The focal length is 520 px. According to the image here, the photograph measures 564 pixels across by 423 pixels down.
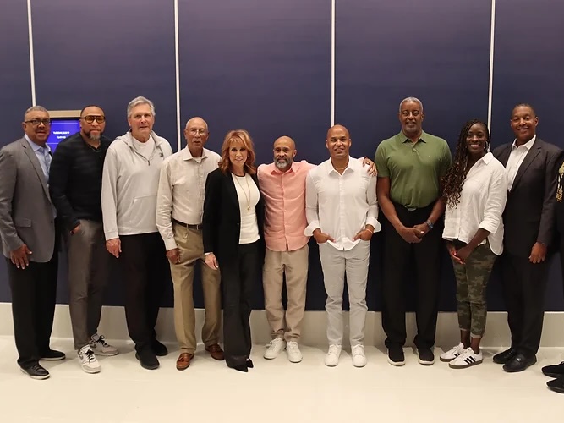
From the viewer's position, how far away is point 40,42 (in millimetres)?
4365

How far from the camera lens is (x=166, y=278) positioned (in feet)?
14.3

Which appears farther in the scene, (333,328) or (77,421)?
(333,328)

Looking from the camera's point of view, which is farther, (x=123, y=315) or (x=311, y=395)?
(x=123, y=315)

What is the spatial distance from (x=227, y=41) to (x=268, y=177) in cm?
120

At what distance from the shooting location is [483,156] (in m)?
3.64

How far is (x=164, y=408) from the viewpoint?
3.33 m

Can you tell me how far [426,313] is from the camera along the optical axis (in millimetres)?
3931

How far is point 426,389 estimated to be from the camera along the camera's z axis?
138 inches

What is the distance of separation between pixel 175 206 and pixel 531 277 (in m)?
2.63

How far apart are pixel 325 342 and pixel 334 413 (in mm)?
1140

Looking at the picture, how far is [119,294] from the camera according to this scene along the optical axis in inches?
178

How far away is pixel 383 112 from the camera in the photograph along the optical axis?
4137 millimetres

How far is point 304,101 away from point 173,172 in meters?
1.21

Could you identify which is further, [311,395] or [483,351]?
[483,351]

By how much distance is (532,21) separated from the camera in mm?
3995

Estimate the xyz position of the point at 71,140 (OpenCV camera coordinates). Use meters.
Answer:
(-1.50, -0.50, 3.76)

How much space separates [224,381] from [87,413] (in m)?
0.90

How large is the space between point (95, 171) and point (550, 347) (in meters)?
3.86

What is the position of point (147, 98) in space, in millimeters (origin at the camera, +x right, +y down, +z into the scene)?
(-1107, -931, 4316)

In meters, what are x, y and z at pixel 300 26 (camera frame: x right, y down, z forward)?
(0.15, -1.48, 4.13)
